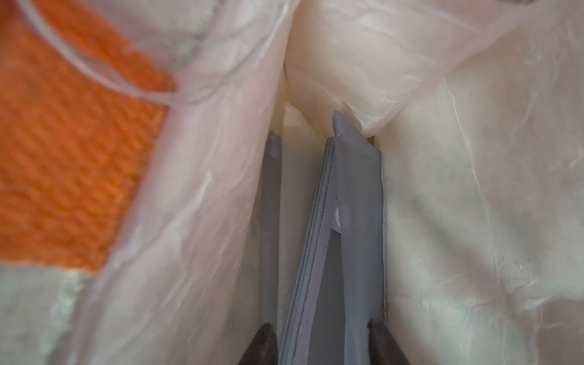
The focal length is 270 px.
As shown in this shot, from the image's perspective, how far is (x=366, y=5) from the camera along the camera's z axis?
0.261 feet

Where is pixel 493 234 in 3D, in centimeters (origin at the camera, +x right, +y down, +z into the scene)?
(13.7, 3.3, 17.2)

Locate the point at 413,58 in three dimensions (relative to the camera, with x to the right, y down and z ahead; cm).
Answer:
(4.4, -4.1, 9.4)

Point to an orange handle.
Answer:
(41,136)

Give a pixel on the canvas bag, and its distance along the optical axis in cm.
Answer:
[525,151], 13.7 cm

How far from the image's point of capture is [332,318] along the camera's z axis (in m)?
0.146

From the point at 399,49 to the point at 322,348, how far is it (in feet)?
0.429

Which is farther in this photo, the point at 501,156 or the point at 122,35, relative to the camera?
the point at 501,156

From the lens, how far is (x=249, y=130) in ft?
0.275

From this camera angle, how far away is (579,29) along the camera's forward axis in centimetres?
9.8

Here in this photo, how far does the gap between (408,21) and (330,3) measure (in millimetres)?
24

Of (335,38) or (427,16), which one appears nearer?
(427,16)

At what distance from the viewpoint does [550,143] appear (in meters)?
0.124

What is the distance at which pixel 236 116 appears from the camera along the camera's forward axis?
3.00 inches

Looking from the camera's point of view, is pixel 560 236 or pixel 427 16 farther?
pixel 560 236

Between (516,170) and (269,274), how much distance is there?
0.149m

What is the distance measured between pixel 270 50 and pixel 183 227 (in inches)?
1.96

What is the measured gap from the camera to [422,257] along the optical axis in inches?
8.57

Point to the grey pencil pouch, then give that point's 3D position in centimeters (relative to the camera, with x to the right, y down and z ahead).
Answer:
[352,207], at (4.4, 1.7, 19.3)

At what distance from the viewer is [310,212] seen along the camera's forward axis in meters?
0.165
